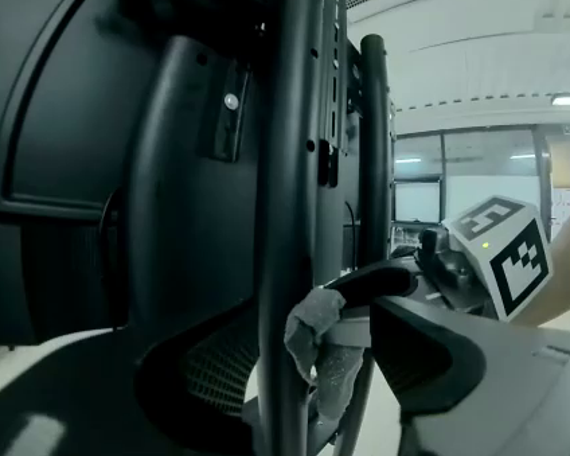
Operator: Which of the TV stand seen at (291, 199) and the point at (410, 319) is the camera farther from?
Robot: Looks like the TV stand seen at (291, 199).
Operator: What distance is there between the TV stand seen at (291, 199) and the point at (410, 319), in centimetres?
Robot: My estimate is 10.9 centimetres.
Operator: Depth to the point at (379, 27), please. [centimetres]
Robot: The point at (379, 27) sits about 101.6 centimetres away.
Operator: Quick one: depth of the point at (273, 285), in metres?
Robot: Maybe 0.156 metres.
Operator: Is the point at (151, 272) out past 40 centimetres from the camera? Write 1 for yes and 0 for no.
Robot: 0
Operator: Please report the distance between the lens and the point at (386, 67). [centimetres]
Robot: Around 28.3 centimetres.
